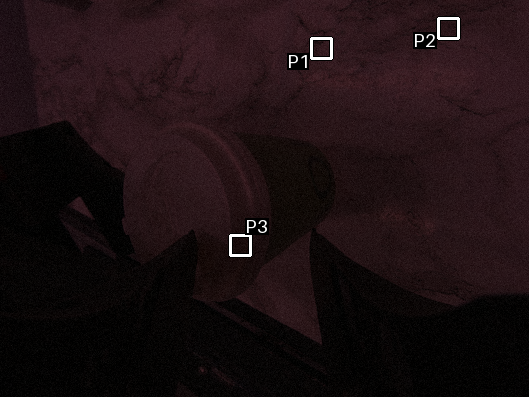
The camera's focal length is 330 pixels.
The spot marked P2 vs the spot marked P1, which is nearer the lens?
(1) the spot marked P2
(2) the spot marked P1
(1)
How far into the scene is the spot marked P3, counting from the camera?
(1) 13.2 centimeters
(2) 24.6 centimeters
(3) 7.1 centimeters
(1)
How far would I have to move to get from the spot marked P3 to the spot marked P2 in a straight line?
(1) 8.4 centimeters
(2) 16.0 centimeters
(2)
